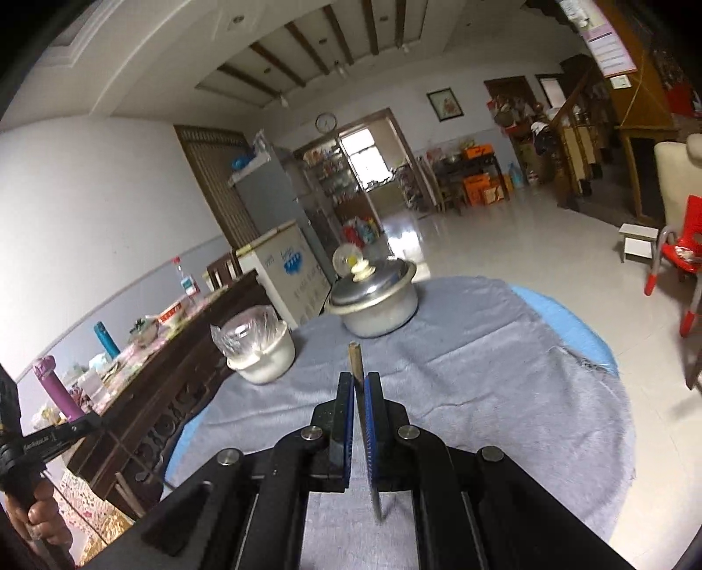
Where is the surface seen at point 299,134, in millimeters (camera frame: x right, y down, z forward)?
(-987, -3038, 3887)

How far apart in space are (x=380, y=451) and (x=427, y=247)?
9.773 ft

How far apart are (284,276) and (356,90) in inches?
145.74

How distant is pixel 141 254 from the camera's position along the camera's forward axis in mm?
1445

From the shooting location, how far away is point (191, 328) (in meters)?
0.685

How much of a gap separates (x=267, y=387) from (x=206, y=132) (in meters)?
3.442

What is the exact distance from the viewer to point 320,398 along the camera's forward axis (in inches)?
18.70

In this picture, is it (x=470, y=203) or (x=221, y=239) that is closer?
(x=221, y=239)

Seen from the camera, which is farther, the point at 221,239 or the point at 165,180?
the point at 221,239

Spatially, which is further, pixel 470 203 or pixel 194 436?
pixel 470 203

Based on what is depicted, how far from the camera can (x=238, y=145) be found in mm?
3079

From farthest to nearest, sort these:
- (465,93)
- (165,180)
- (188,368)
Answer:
(465,93) → (165,180) → (188,368)

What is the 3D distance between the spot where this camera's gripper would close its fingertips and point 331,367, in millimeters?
434

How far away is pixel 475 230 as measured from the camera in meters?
2.704

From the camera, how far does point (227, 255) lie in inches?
56.88

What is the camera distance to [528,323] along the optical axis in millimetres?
384

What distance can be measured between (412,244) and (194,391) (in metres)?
3.004

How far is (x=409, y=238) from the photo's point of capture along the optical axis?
3455mm

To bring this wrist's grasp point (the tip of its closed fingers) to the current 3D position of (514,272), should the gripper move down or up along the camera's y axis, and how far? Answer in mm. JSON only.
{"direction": "up", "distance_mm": 300}

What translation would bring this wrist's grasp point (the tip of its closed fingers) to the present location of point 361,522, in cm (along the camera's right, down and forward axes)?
(0.5, 20.7, 10.7)

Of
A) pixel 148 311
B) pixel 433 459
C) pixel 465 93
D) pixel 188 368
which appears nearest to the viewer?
pixel 433 459

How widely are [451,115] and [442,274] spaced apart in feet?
11.012

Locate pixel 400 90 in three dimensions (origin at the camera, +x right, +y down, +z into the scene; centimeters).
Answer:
(73.8, -364.2, 334.1)

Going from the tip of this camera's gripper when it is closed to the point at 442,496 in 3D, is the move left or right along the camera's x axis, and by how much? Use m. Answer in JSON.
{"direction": "right", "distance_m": 0.019}

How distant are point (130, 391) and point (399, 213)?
4936 mm

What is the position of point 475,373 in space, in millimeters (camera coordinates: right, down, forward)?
(177, 95, 364)

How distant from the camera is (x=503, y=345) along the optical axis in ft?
1.249
